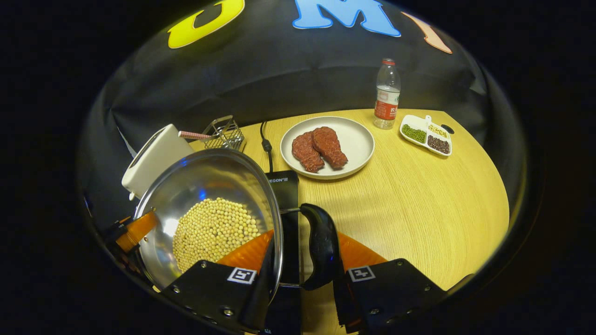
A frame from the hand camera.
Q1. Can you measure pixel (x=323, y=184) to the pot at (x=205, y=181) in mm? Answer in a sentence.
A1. In the real scene, pixel (x=323, y=184) and the pot at (x=205, y=181) are separated by 216 mm, point to point.

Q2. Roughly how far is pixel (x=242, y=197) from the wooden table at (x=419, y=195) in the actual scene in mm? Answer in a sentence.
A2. The direct distance between pixel (x=242, y=197) and the wooden table at (x=419, y=195) works out to 311 mm.

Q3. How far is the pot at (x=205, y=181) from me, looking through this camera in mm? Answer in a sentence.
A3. In camera coordinates, the pot at (x=205, y=181) has a depth of 214 mm.

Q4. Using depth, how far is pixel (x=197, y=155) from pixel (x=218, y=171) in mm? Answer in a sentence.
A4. Pixel (x=197, y=155) and pixel (x=218, y=171) are 47 mm apart.

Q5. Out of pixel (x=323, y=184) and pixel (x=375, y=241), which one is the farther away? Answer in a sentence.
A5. Between pixel (x=323, y=184) and pixel (x=375, y=241), the greater distance from the camera belongs to pixel (x=323, y=184).

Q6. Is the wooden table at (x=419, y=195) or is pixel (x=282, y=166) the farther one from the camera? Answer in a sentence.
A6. Of the pair the wooden table at (x=419, y=195) and pixel (x=282, y=166), the one farther out is pixel (x=282, y=166).

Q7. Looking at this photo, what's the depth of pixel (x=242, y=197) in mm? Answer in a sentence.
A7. The distance from the camera to pixel (x=242, y=197) is 201 mm.

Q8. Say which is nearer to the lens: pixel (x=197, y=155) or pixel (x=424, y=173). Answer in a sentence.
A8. Pixel (x=197, y=155) and pixel (x=424, y=173) differ in depth, and the closer of them is pixel (x=197, y=155).

